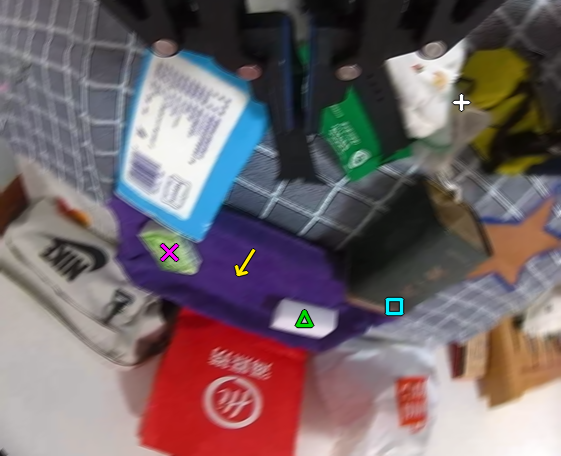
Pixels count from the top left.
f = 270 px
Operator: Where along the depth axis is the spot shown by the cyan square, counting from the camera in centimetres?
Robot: 24 cm
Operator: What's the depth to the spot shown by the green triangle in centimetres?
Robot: 35 cm
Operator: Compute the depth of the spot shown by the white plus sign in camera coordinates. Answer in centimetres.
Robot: 13 cm
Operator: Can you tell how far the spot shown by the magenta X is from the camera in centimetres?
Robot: 30 cm
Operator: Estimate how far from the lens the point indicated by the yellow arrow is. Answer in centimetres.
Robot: 35 cm
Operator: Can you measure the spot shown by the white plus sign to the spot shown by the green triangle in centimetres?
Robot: 31 cm
